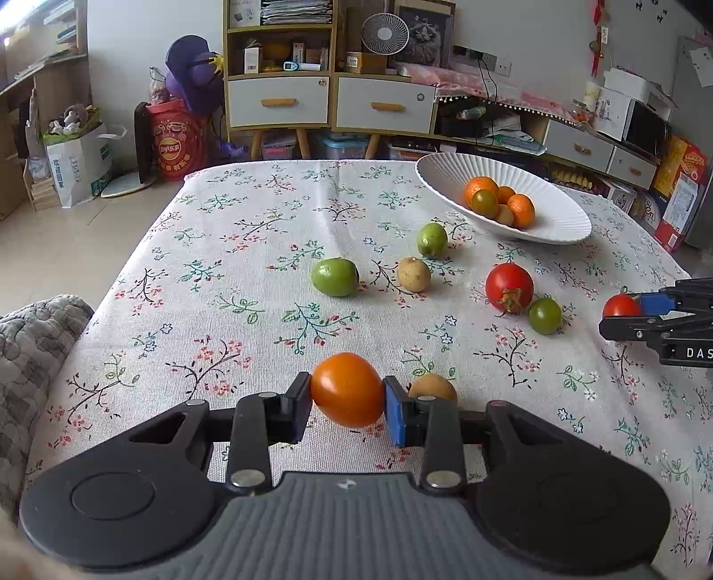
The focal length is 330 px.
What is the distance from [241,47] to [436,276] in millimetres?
1186

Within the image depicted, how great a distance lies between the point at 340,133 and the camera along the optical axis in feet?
3.840

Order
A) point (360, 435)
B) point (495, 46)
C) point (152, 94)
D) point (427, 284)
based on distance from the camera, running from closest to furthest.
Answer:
point (360, 435)
point (427, 284)
point (152, 94)
point (495, 46)

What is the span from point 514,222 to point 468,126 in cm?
102.3

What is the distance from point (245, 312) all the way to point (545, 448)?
0.645ft

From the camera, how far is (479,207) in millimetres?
296

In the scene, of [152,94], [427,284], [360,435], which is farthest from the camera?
[152,94]

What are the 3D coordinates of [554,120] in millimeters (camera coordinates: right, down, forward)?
(884, -787, 1044)

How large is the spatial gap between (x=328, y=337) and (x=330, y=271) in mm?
47

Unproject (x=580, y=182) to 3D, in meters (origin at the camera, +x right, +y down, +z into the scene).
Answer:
(1.175, -0.619, 1.281)

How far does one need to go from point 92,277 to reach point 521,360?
100.4 cm

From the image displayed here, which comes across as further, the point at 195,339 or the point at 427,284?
the point at 427,284

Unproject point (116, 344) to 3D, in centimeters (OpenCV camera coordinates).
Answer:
(-16.0, 2.7, 19.0)

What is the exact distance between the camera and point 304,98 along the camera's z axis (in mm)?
993

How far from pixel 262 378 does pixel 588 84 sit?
6.524ft

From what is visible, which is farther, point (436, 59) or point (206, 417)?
point (436, 59)

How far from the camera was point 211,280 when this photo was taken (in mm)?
244

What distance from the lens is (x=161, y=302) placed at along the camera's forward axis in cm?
22.4

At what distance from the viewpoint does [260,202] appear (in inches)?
13.34

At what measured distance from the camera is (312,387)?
0.140 metres

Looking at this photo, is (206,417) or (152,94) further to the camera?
(152,94)

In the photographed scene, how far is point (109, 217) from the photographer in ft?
3.180

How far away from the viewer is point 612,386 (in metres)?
0.183
